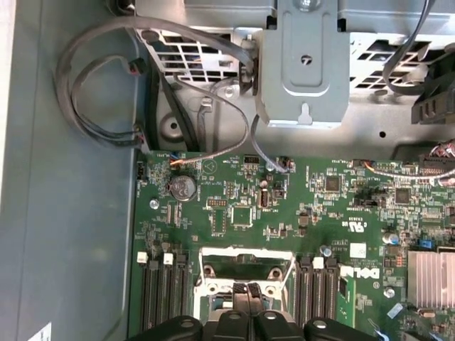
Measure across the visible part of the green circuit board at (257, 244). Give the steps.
Real size ≈ 24.7 cm
Edge pixels: (133, 243), (436, 247)
Size in the image = √((436 - 133)² + (247 - 243)²) = 303 px
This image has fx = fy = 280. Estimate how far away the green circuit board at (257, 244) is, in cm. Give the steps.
Distance from the camera = focal length × real size / size in the image = 280 × 24.7 / 303 = 22.8 cm
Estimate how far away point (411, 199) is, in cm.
23.0
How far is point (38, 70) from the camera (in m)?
0.116
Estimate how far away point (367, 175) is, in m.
0.231
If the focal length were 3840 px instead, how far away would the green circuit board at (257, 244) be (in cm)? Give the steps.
Distance from the camera = focal length × real size / size in the image = 3840 × 24.7 / 303 = 313.0 cm
